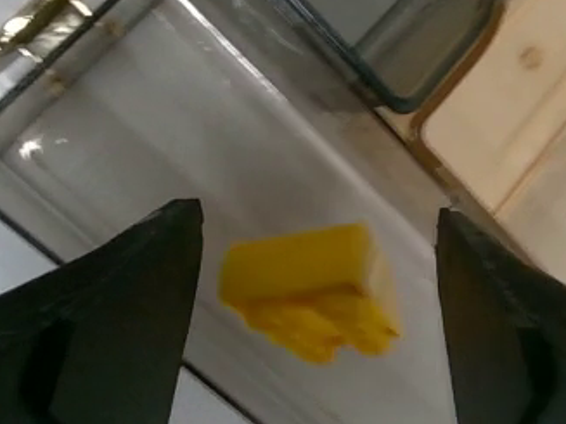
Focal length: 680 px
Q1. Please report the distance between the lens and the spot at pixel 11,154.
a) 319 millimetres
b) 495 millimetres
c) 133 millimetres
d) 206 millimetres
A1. d

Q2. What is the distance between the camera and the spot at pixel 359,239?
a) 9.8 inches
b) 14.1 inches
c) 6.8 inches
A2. c

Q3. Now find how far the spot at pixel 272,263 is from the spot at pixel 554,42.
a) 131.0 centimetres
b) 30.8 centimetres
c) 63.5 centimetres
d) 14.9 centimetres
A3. d

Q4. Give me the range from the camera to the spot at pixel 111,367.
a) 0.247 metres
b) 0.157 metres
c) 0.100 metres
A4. c

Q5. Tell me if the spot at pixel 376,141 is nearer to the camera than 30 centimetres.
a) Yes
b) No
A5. a

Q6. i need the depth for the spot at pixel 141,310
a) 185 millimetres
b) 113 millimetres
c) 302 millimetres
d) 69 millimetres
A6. b

